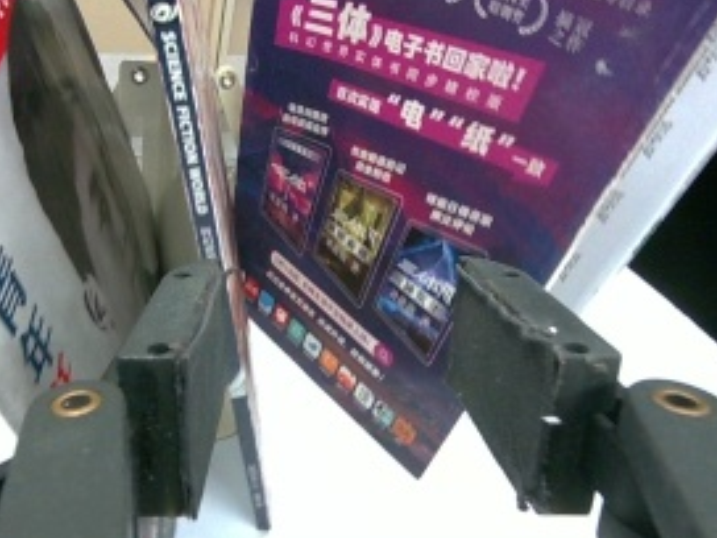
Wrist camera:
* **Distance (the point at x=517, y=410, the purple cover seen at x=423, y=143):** 7 inches
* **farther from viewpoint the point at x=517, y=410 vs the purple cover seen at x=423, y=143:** The purple cover seen at x=423, y=143
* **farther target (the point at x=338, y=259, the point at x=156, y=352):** The point at x=338, y=259
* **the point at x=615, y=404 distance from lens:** 3 inches
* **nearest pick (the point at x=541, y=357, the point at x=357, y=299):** The point at x=541, y=357
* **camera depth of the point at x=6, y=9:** 6 inches
